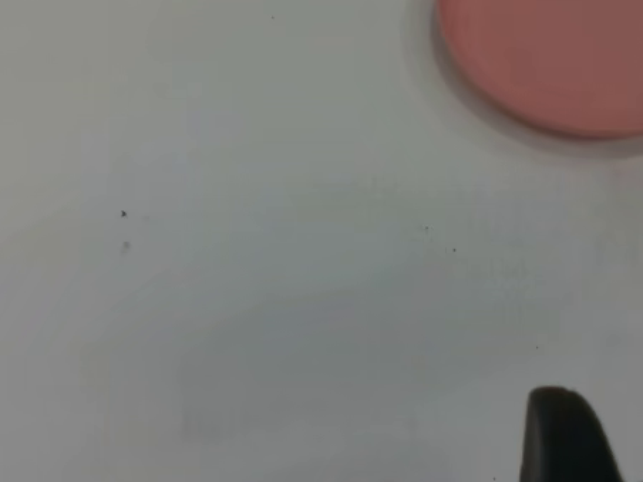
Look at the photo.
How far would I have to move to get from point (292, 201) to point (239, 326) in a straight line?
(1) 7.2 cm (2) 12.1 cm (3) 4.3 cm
1
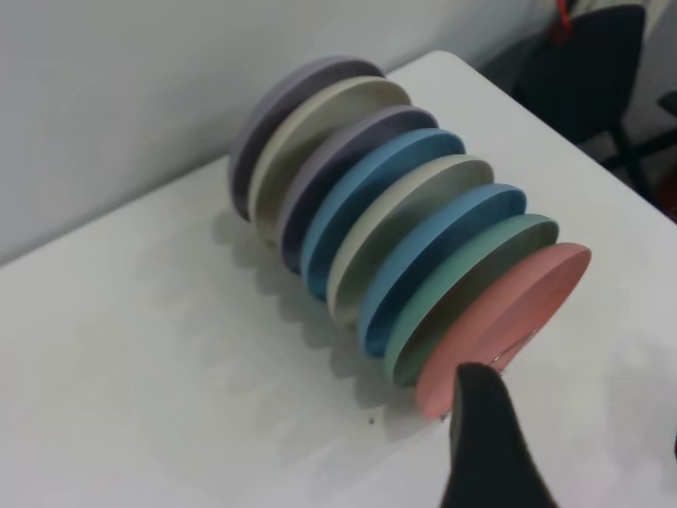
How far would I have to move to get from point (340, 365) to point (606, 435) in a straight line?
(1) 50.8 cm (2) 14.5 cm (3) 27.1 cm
3
